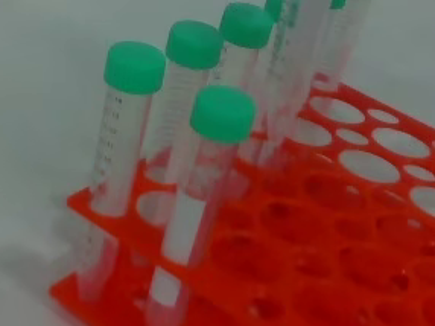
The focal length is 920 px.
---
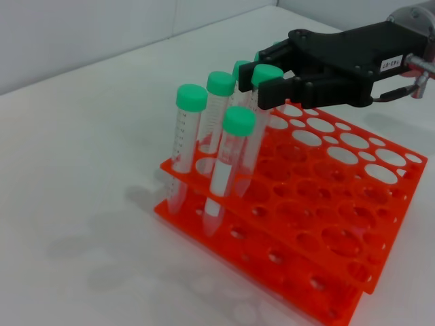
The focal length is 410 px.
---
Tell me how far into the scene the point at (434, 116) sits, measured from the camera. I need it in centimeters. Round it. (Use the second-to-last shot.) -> Approximately 63 centimeters
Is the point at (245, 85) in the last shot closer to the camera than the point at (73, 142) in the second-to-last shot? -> Yep
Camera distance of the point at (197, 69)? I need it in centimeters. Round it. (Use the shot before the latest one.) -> Approximately 35 centimeters
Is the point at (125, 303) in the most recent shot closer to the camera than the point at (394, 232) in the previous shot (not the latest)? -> Yep
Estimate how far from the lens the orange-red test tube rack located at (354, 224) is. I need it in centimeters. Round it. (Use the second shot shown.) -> Approximately 32 centimeters
